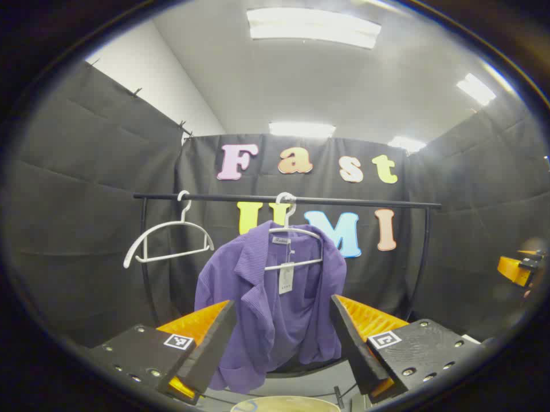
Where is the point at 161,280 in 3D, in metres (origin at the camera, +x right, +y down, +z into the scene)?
(-0.733, 0.540, 0.916)

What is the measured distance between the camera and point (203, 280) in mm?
303

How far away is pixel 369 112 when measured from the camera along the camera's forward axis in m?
2.353

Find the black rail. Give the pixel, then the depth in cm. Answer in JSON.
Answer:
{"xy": [294, 199], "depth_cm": 44.8}

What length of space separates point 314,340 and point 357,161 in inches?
53.18

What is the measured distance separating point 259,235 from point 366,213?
97.2 centimetres

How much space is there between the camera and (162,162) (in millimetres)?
1133

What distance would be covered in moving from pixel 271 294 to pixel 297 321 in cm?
19.4

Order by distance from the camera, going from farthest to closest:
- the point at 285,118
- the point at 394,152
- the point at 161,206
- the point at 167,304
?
the point at 285,118, the point at 394,152, the point at 161,206, the point at 167,304

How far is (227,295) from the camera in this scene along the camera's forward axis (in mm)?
309

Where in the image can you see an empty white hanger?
(166, 240)

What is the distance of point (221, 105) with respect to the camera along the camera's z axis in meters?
2.450

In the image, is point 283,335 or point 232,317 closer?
point 232,317

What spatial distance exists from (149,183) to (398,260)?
5.953 ft

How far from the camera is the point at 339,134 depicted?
325.5 cm

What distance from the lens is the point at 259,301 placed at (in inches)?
11.42

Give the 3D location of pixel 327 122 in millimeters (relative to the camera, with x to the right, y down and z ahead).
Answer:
(952, -1740, 2898)

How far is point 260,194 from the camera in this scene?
3.975 ft

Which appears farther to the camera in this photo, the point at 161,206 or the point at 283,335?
the point at 161,206
